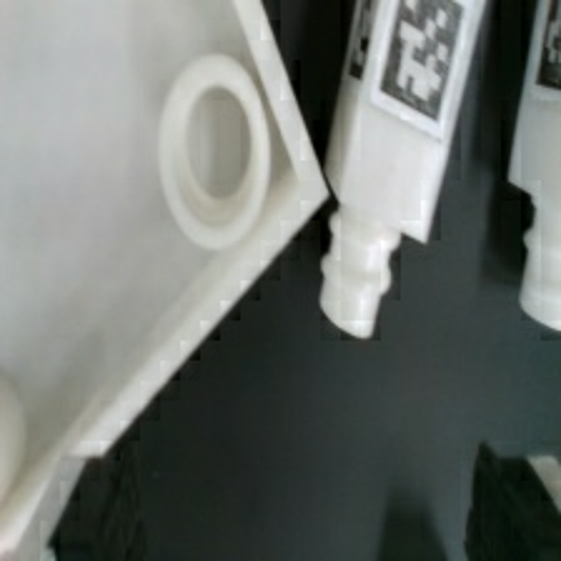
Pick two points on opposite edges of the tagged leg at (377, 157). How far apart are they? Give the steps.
True size ≈ 3.6 cm
Opposite edges: (328, 146), (443, 173)
Size in the image = √((443 - 328)² + (173 - 146)²) = 118 px
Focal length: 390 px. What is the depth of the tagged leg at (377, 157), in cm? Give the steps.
Depth = focal length × true size / size in the image = 390 × 3.6 / 118 = 11.9 cm
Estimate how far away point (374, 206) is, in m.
0.12
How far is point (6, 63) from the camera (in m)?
0.14
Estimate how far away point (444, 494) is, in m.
0.18
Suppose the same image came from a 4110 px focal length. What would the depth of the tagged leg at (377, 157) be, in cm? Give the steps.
Depth = focal length × true size / size in the image = 4110 × 3.6 / 118 = 125.4 cm
